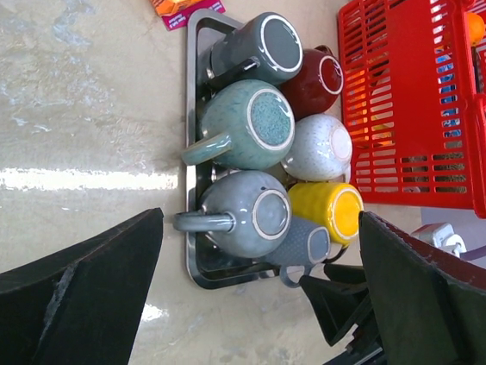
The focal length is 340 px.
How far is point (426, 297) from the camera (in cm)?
8.1
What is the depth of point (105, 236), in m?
0.106
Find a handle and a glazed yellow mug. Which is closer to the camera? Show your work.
Handle: pixel (206, 149), depth: about 34.5 cm
Glazed yellow mug: pixel (333, 204), depth: about 43.3 cm
Comparison: 34.5 < 43.3
Closer to the camera: handle
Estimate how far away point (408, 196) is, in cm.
50.1
